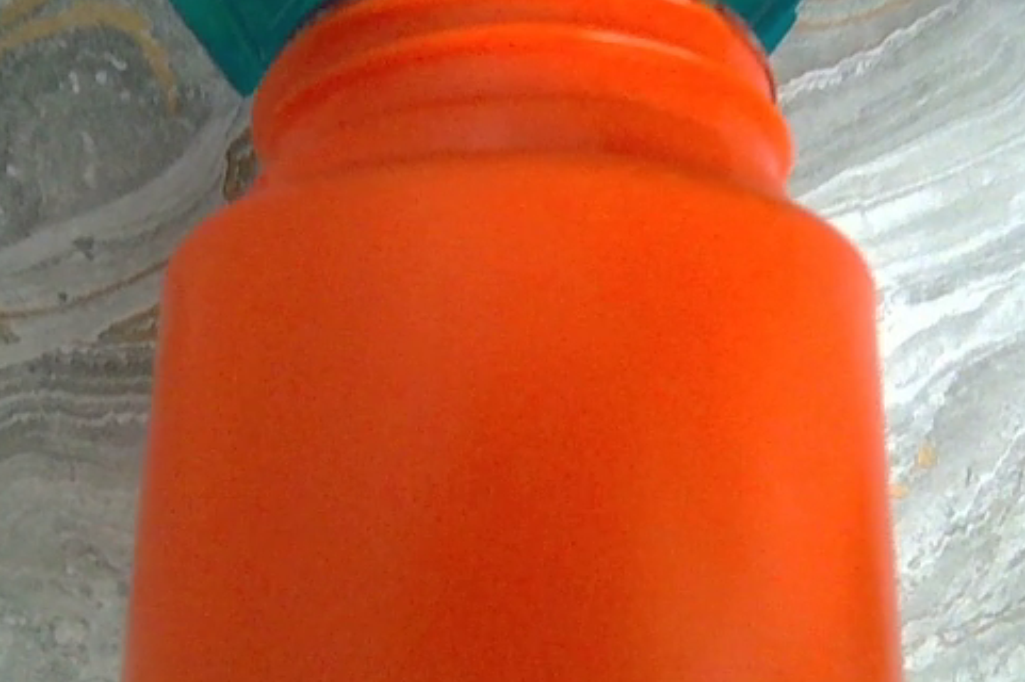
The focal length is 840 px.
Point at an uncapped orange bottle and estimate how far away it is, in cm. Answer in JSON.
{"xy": [508, 533], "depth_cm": 5.0}
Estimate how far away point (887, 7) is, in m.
0.124
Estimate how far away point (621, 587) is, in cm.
5.0
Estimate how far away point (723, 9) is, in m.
0.063
